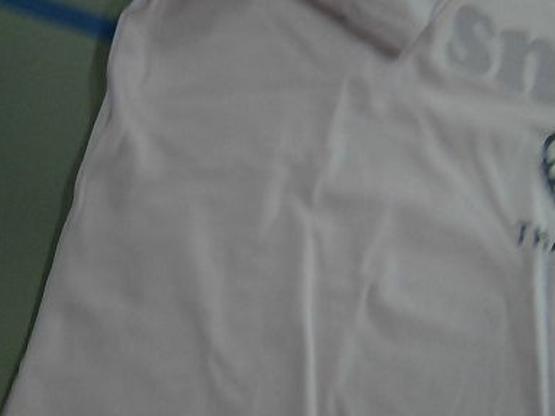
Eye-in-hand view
range delta the surface at <399, 5> minus the surface at <110, 201> - 6 cm
3D dist the surface at <16, 301> to the surface at <110, 201> - 5 cm
the surface at <16, 301>-to-surface at <343, 71> depth gap - 6 cm
the surface at <244, 286> depth value - 27 cm
the surface at <106, 124> distance from lens - 26 cm
